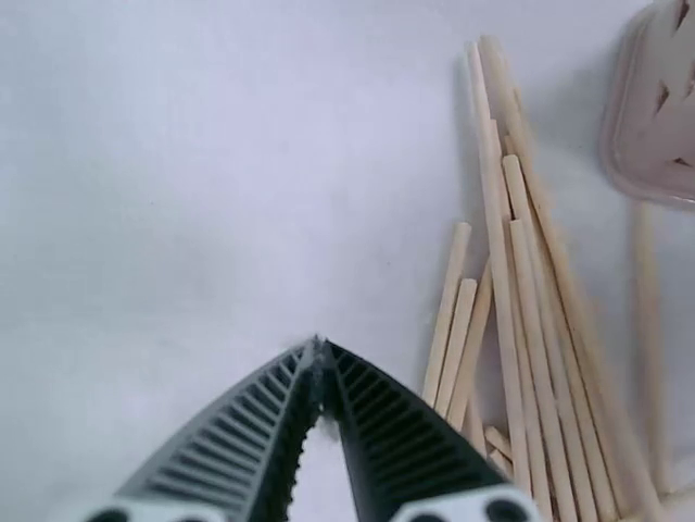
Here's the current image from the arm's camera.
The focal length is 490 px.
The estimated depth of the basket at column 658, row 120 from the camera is 5.9 inches.
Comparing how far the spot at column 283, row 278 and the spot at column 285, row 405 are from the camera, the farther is the spot at column 283, row 278.
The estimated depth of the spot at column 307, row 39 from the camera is 7.3 inches.
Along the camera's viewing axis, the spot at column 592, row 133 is 7.1 inches out.
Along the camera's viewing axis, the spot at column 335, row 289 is 7.3 inches out.
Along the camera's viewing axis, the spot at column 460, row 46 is 7.2 inches out.
